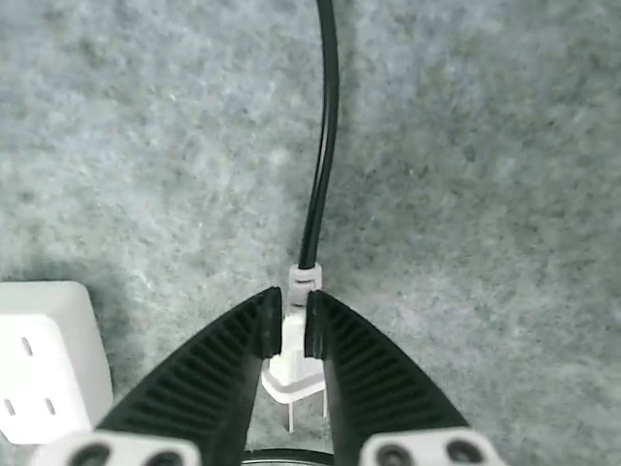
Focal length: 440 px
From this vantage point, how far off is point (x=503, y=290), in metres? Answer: Close to 0.135 metres.
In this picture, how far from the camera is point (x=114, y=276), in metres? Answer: About 0.134 metres from the camera.
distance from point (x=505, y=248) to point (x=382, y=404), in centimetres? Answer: About 6.7 centimetres, straight-line.
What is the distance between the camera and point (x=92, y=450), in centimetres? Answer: About 7.1 centimetres from the camera.
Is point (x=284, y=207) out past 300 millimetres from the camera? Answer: no
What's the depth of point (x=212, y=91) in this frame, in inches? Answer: The camera is 4.4 inches from point (x=212, y=91).
